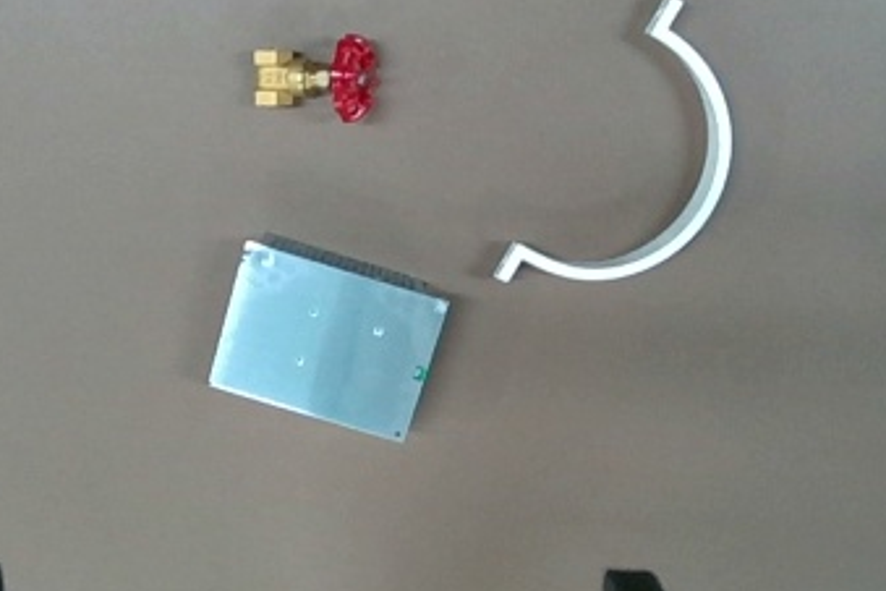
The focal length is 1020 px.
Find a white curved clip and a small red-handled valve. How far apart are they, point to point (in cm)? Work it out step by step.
White curved clip: at (586, 270), depth: about 62.8 cm
Small red-handled valve: at (286, 79), depth: about 61.3 cm
Difference in the image plane: about 21.8 cm
Depth difference = 62.8 - 61.3 = 1.5 cm
Straight-line distance = sqrt(difference in the image plane^2 + depth difference^2) = sqrt(21.8^2 + 1.5^2) = 21.9 cm
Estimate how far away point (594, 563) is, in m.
0.690
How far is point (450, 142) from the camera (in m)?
0.637
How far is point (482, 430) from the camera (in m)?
0.675
